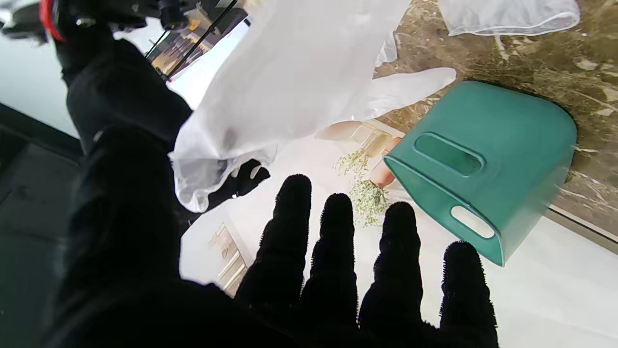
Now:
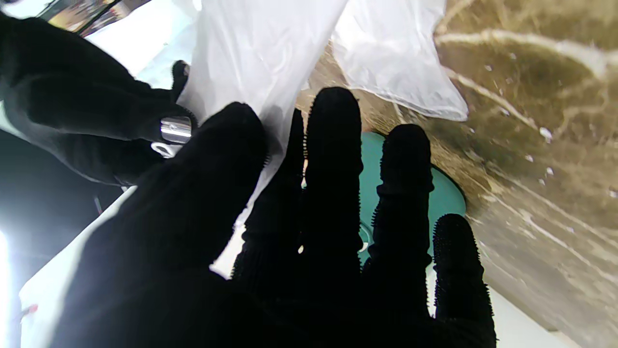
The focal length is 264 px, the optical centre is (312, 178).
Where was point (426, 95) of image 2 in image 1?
[534, 13]
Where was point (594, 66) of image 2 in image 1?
out of view
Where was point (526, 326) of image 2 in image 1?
out of view
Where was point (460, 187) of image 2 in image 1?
[569, 111]
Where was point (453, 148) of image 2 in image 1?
[562, 64]
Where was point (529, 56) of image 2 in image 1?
out of view
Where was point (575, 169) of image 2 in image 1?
out of view
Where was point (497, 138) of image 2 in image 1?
[612, 33]
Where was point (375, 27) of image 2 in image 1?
out of view
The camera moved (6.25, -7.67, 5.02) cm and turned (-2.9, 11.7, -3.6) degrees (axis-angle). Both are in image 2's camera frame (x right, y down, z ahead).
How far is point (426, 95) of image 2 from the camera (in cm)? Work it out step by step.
Match in image 1: (534, 13)
Lens distortion: small
With the camera's turn undone = (534, 13) rotated by (2.9, -11.7, 3.6) degrees = (468, 29)
Shift in y = 29 - 95 = -66 px
Pixels from centre = 29 - 178 = -149 px
Depth = (focal length × move down - pixels from centre × move ahead) / shift = (264 × (-7.67) - (-149) × 5.02) / (-66) = (-2024.88 - (-747.98)) / (-66) = -1276.9 / (-66) = 19.3 cm
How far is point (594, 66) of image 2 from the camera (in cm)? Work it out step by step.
Match in image 1: out of view, so can't triangulate
Estimated depth ≈ 9.8 cm
